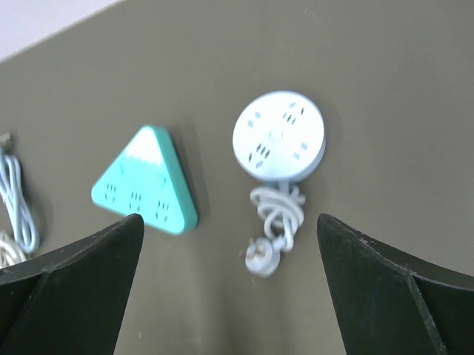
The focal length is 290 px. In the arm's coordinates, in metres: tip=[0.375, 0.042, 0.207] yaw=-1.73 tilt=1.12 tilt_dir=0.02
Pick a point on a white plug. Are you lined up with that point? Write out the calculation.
White plug: at (263, 258)
Spot straight below the gripper: (286, 231)
Error right in the picture ≈ -0.025 m
Error up in the picture ≈ -0.027 m
Picture right, in the arm's axes = (cos(yaw), sin(yaw)) = (cos(-1.73), sin(-1.73)) = (-0.159, -0.987)
Picture up, in the arm's axes = (-sin(yaw), cos(yaw)) = (0.987, -0.159)
Move = error right * picture right + error up * picture up = -0.025 * (-0.159, -0.987) + (-0.027) * (0.987, -0.159) = (-0.023, 0.029) m
New position = tip + move = (0.375, 0.042) + (-0.023, 0.029) = (0.352, 0.071) m
Length of the move = sqrt((-0.023)^2 + 0.029^2) = 0.037 m
Lined up (within 0.02 m)? 0.037 >= 0.02, so no
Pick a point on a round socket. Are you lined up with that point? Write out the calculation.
Round socket: at (279, 134)
Spot straight below the gripper: (286, 231)
Error right in the picture ≈ -0.002 m
Error up in the picture ≈ 0.104 m
Picture right, in the arm's axes = (cos(yaw), sin(yaw)) = (cos(-1.73), sin(-1.73)) = (-0.159, -0.987)
Picture up, in the arm's axes = (-sin(yaw), cos(yaw)) = (0.987, -0.159)
Move = error right * picture right + error up * picture up = -0.002 * (-0.159, -0.987) + 0.104 * (0.987, -0.159) = (0.103, -0.015) m
New position = tip + move = (0.375, 0.042) + (0.103, -0.015) = (0.478, 0.027) m
Length of the move = sqrt(0.103^2 + (-0.015)^2) = 0.104 m
Lined up (within 0.02 m)? 0.104 >= 0.02, so no
